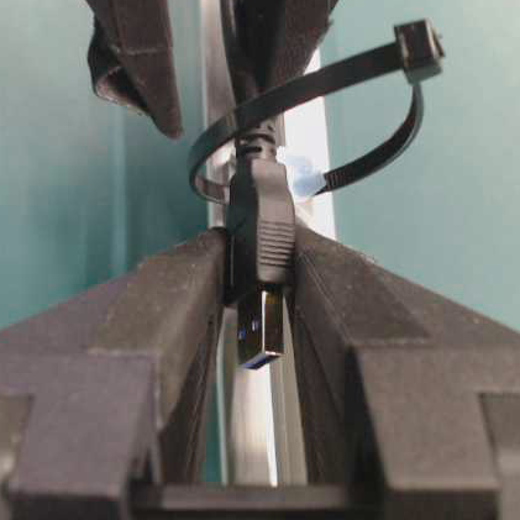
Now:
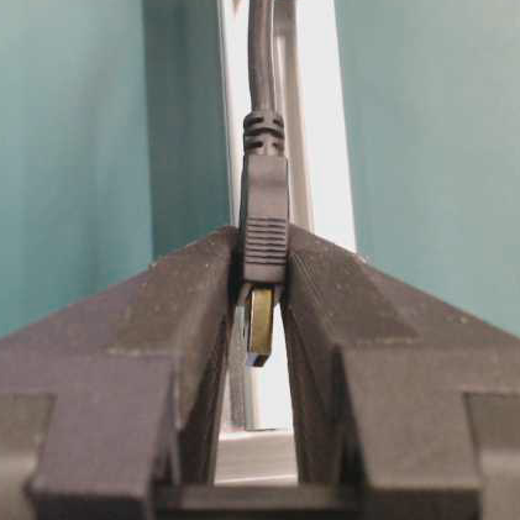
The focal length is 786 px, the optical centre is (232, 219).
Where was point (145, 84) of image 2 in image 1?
hidden
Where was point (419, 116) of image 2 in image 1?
hidden
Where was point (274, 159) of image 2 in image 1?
moved
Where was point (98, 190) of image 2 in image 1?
hidden
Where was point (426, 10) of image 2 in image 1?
[437, 226]
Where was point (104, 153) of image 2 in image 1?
hidden
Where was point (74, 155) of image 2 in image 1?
hidden
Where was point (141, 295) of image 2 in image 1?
on the gripper
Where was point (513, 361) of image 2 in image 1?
on the gripper
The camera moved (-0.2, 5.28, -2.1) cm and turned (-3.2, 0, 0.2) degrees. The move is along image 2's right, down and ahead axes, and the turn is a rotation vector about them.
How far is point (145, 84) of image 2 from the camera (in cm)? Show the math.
Match in image 1: hidden, so can't triangulate
Depth by eye: about 22.7 cm
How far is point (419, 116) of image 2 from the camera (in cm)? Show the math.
Match in image 1: hidden, so can't triangulate
Depth by eye: about 23.0 cm
